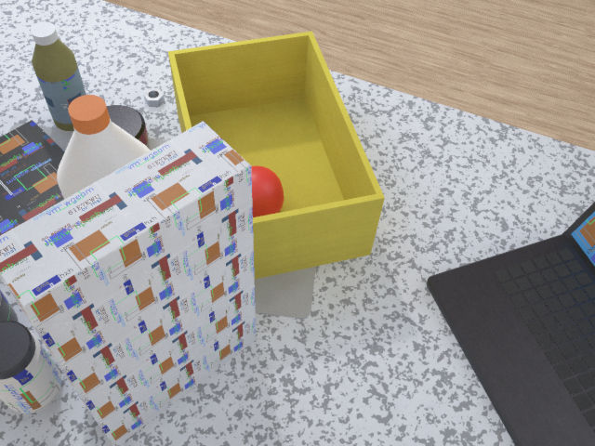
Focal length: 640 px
Query: camera to the bottle at pixel column 56, row 73 distance pls
Report lengths in centimetres.
Result: 83.6 centimeters
Query: checking depth order, the point at column 214, row 314 or the nut at pixel column 155, row 95 nearer the camera?
Result: the point at column 214, row 314
Query: Estimate the distance between the camera and the point at column 535, row 360. Report lengths in centimetres.
Result: 73.3 centimeters
Query: Measure how far the nut at pixel column 155, row 95 and the box at pixel column 142, row 278 are from each other. Report lengths in centimetres.
Result: 54.3 centimeters
Query: Find the depth of the box at pixel column 142, row 278. Report lengths in centimetres.
Result: 48.8 centimeters
